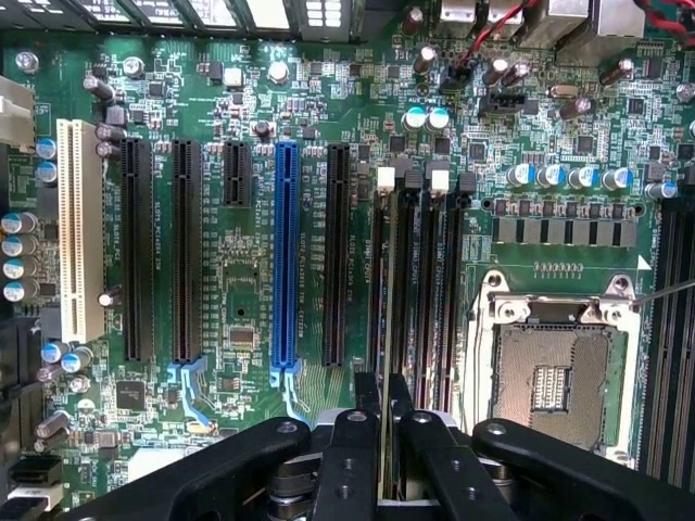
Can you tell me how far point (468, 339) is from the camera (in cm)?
18.4

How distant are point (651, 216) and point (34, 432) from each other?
276mm

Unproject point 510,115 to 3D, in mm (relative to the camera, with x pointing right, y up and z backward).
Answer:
(69, 63, -178)

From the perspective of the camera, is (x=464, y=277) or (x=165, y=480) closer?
(x=165, y=480)

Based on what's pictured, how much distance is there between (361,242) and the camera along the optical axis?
18.0 cm

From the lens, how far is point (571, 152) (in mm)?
179

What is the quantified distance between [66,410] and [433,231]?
0.175 meters

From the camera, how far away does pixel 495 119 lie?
17.8cm

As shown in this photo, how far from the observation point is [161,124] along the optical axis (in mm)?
174

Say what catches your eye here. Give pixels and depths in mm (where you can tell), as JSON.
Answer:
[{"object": "bare processor socket", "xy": [555, 381], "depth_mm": 186}, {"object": "ram", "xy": [381, 461]}, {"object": "green motherboard", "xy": [239, 270], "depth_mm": 180}]

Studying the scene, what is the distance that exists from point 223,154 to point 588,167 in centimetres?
14.9

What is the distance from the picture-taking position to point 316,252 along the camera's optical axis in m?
0.180

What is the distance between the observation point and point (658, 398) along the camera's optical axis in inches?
7.42

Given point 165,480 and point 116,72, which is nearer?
point 165,480

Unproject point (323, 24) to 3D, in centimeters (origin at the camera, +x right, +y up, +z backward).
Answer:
(-0.9, 9.0, -15.9)

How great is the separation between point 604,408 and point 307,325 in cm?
13.7

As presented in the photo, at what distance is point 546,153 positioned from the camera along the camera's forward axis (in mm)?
179

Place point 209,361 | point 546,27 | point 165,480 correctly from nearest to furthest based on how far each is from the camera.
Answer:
point 165,480, point 546,27, point 209,361
